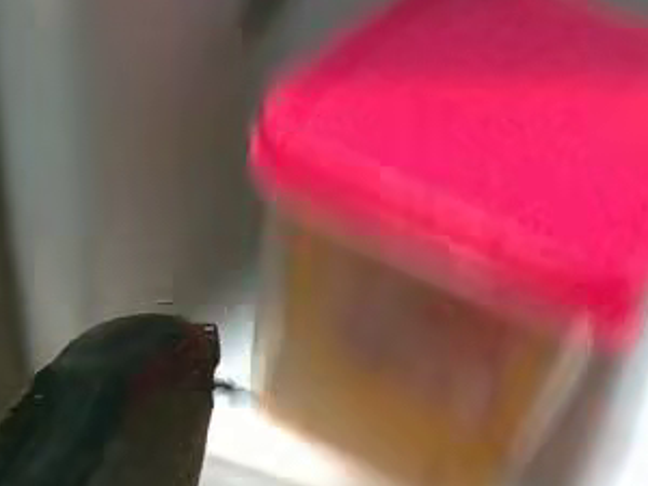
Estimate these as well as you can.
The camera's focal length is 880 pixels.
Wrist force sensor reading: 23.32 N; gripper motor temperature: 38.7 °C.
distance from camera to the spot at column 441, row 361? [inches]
5.9
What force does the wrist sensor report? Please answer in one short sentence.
The wrist sensor reports a force of 23.32 N.
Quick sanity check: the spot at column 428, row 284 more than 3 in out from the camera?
Yes.
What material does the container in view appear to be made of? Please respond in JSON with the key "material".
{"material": "plastic"}
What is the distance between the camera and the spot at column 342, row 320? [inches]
5.9
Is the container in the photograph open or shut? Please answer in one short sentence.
The container is shut.
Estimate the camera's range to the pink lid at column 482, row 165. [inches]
5.3
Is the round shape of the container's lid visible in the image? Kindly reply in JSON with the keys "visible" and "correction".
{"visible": false, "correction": "The lid is not round; it has straight sides with rounded corners."}
